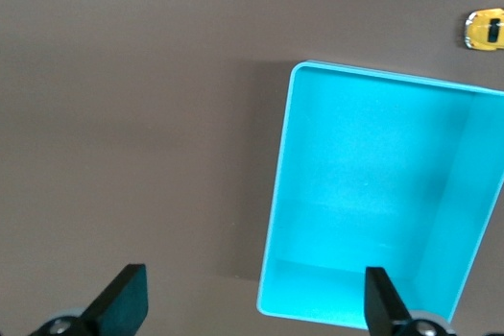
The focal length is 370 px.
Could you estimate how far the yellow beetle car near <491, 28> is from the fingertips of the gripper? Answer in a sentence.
The Euclidean distance from the gripper fingertips to the yellow beetle car near <491, 28> is 411 mm.

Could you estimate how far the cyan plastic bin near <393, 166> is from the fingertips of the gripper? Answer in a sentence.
The Euclidean distance from the gripper fingertips to the cyan plastic bin near <393, 166> is 376 mm.

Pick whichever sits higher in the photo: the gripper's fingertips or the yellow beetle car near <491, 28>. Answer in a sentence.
The yellow beetle car near <491, 28> is higher in the photo.

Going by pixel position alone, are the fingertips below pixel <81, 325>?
No.

